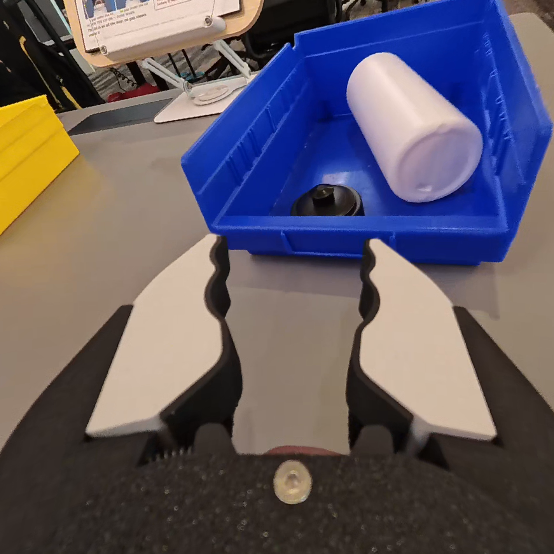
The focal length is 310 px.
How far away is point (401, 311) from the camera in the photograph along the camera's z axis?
0.086m

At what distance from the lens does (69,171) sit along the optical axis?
0.576 metres

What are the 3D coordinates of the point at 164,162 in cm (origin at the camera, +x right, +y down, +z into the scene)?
(-17.0, -17.8, 48.8)

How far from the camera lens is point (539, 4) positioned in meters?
2.113

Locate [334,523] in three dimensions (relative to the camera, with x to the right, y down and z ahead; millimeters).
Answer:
(9, 35, 46)

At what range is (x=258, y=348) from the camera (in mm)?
226

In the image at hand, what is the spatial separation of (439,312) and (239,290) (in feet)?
0.645

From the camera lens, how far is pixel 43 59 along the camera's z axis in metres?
1.270

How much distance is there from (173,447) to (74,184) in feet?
1.910

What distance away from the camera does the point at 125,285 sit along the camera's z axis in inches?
12.45

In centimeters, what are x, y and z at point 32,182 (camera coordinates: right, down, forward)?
(-38.8, -15.3, 52.3)

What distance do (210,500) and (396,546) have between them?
2.7 cm

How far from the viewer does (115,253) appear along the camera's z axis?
0.358 metres

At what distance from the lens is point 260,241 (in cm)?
24.3

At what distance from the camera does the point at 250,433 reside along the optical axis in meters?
0.190

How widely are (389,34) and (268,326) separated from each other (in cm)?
35.2

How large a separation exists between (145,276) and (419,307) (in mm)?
284
